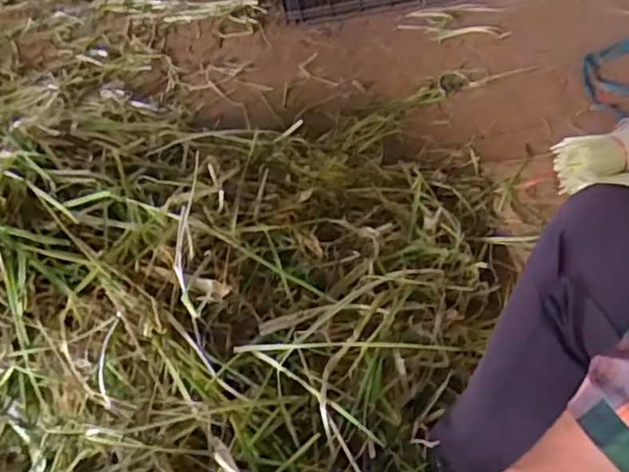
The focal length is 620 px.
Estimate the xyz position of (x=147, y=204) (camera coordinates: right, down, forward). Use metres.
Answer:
(-0.223, -0.044, 0.856)

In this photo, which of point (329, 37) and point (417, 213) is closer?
point (417, 213)

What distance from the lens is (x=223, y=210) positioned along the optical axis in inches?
33.53

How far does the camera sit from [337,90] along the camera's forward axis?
1.359 meters

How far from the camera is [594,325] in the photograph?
474mm

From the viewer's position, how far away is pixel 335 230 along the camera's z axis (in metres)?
0.920

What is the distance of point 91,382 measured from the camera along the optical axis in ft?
2.455

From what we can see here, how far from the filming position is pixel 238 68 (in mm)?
1442

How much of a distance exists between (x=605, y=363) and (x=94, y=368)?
1.947ft

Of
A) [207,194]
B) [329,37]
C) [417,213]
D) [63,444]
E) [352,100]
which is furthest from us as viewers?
[329,37]

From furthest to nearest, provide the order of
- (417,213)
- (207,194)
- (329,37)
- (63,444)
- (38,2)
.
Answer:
1. (38,2)
2. (329,37)
3. (417,213)
4. (207,194)
5. (63,444)

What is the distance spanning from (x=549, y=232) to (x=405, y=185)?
566 millimetres

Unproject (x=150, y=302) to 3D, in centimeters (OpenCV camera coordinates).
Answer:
(-19.3, 7.8, 75.8)

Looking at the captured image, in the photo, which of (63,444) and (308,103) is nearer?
(63,444)

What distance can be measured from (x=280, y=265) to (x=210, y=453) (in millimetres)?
264

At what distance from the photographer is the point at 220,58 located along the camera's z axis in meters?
1.469

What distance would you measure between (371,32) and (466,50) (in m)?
0.251

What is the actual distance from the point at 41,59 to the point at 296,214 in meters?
1.018

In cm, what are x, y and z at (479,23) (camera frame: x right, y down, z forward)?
(39.1, -50.3, 142.3)

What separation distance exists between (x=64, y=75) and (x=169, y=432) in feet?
3.412

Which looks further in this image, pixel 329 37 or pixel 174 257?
pixel 329 37

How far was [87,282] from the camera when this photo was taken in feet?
2.521

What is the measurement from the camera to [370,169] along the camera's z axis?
1.115 meters
